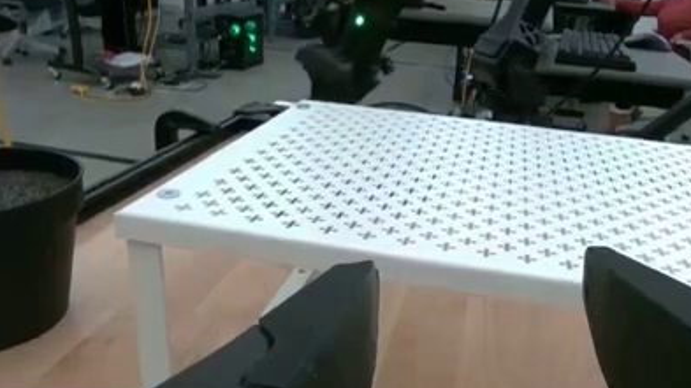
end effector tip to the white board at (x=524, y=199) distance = 18.0 centimeters
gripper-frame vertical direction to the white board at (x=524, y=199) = down
